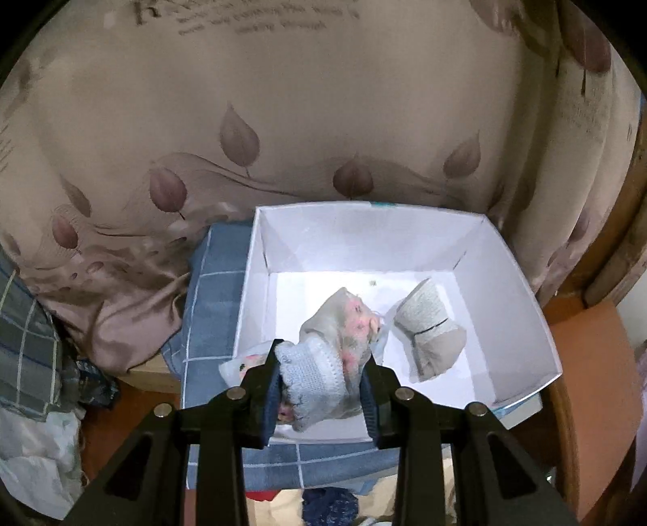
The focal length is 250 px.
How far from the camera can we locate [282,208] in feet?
0.858

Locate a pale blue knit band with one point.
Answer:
[324, 364]

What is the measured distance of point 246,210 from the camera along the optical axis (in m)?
0.400

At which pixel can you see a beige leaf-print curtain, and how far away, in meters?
[283,121], 0.240 meters

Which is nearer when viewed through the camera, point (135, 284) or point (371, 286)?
point (371, 286)

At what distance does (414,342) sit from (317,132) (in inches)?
10.94

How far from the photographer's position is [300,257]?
0.325 meters

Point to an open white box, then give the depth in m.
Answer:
(510, 283), 0.236 m

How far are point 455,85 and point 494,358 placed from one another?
1.094 feet

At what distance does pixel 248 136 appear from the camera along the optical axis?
10.11 inches

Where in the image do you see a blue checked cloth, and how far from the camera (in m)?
(214,291), 0.322 m

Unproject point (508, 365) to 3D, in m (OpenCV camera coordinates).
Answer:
(0.232, 0.106, 0.227)

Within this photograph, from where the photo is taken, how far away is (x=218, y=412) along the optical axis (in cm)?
6.7

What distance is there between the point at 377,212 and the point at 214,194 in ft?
0.836

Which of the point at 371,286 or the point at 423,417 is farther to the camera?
the point at 371,286

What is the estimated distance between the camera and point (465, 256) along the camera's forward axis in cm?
32.9

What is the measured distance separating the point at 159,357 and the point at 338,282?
44.8 cm

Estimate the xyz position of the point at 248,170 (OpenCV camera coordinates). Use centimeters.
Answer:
(-9.8, -14.9, 30.9)

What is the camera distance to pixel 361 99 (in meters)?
0.212

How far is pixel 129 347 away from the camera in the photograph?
1.457 feet

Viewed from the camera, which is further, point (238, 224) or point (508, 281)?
point (238, 224)
